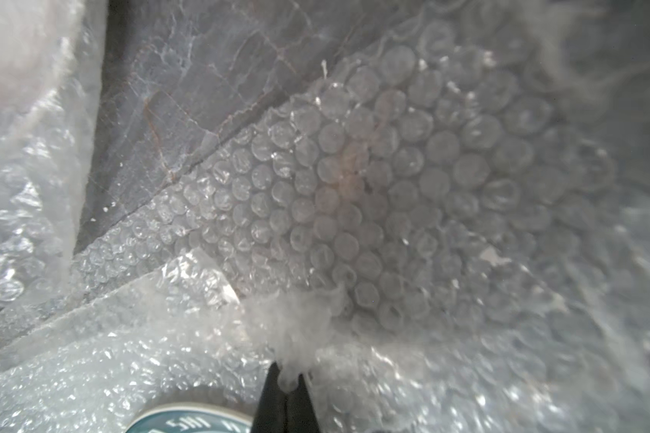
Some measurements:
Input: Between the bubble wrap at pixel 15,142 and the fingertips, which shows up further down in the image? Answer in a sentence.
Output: The fingertips are further down in the image.
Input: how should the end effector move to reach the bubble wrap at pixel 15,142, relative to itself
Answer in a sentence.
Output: Head 0.122 meters left, 0.070 meters up and 0.053 meters forward.
